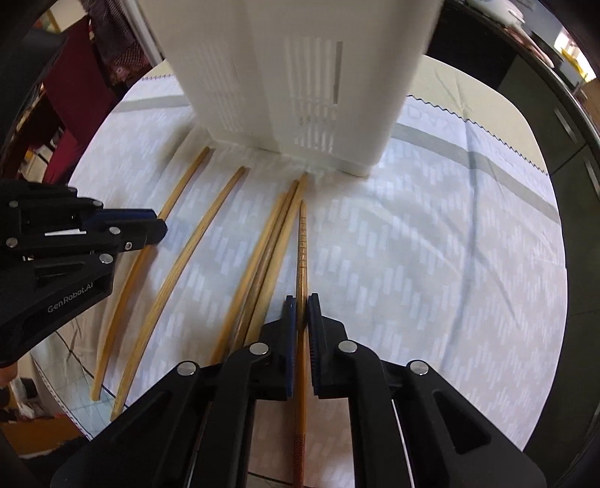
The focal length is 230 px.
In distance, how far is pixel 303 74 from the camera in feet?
0.272

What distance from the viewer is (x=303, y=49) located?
69mm

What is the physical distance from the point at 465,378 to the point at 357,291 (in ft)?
0.347

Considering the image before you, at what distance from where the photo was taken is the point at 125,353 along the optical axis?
0.124m

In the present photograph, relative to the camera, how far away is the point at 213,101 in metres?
0.118

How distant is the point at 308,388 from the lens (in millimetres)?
117

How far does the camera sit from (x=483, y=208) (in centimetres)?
14.0

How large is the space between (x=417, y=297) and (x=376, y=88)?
0.118m

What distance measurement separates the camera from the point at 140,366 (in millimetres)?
121

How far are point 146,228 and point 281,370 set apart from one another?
117mm

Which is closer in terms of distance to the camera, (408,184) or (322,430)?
(322,430)

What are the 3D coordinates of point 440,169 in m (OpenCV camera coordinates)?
(0.114, -0.063, 0.151)

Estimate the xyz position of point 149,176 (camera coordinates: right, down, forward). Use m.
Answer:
(-0.128, -0.062, 0.163)

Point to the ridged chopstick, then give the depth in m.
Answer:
(302,240), 0.139 m

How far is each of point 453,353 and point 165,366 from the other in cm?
19.2

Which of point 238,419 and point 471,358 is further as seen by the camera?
point 471,358

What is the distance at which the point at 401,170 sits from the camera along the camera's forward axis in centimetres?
15.1

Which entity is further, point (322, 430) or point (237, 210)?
point (237, 210)
